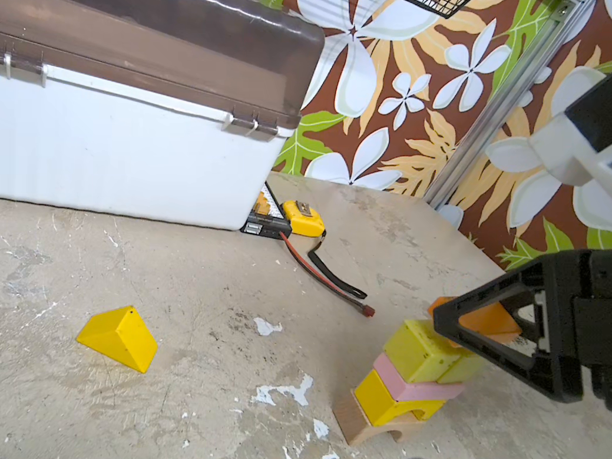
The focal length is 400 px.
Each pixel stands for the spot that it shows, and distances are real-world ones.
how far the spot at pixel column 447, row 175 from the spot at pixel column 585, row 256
75.9 cm
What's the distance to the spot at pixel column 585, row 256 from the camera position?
22.5 cm
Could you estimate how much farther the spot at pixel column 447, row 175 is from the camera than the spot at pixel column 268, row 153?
53.3 cm
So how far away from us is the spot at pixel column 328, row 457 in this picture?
30.2 cm
